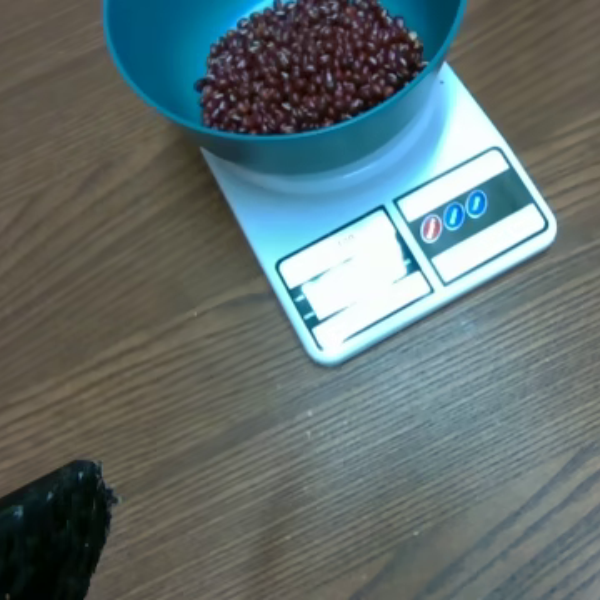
Does the bowl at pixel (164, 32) lie closer than 0.56m to the tips of the claw? Reply YES or NO.
=> YES
Is the small white rectangular scale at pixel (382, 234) beyond where the jaws end up after a 0.3m advance along their pointing direction? Reply YES or NO.
=> NO
Sideways move to line up with the small white rectangular scale, please. Reply in plain English.
=> To be in line with the small white rectangular scale, the fingertips should slide 0.006m to the right.
